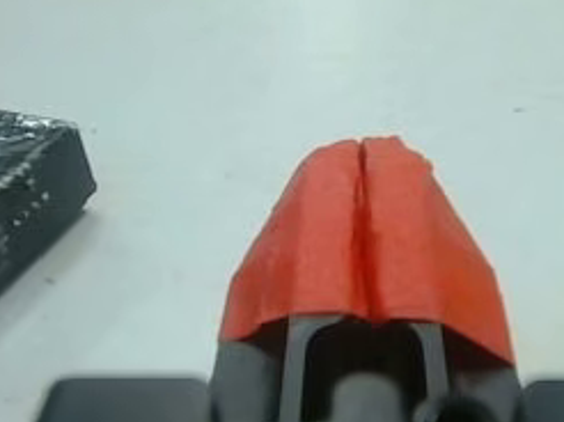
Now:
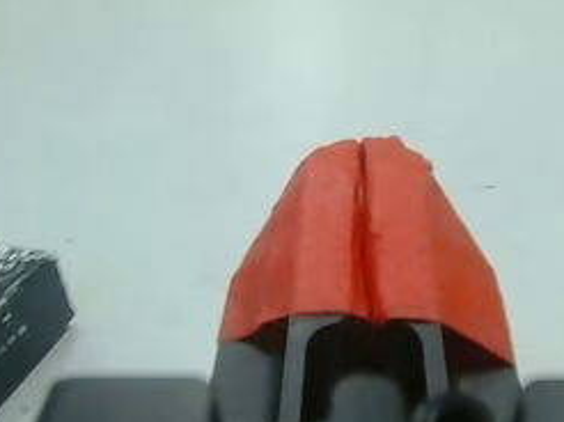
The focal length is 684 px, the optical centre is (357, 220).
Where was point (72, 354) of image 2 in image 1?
[93, 241]
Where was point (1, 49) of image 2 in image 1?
out of view
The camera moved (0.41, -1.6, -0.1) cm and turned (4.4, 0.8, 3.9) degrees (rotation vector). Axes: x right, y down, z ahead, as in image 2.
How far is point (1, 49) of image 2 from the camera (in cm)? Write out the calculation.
In image 1: out of view, so can't triangulate
Estimated depth ~ 45.3 cm
